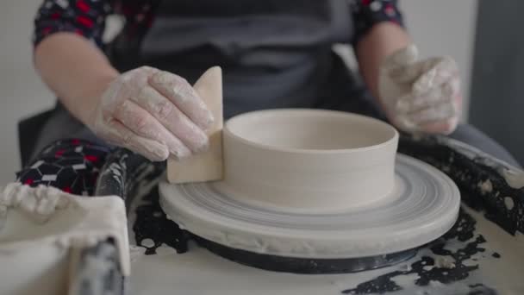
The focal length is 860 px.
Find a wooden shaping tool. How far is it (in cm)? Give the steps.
Pixel: (215, 152)
Edge pixels: (194, 181), (219, 66)
Size in the image = sqrt((219 - 194)^2 + (181 - 66)^2) = 118 px
True size: about 12.3 cm
Distance = focal length * true size / size in the image = 860 * 12.3 / 118 = 89.6 cm
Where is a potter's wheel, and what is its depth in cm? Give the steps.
Pixel: (320, 230)
Edge pixels: (180, 225), (454, 217)
Size in the image = sqrt((454 - 180)^2 + (225 - 217)^2) = 274 px
True size: about 26.3 cm
Distance = focal length * true size / size in the image = 860 * 26.3 / 274 = 82.5 cm
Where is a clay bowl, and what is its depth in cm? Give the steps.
Pixel: (308, 160)
Edge pixels: (225, 159), (394, 162)
Size in the image = sqrt((394 - 225)^2 + (162 - 159)^2) = 169 px
True size: about 17.0 cm
Distance = focal length * true size / size in the image = 860 * 17.0 / 169 = 86.5 cm
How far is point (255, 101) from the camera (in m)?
1.163
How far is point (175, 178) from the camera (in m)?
0.902
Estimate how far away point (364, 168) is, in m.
0.853
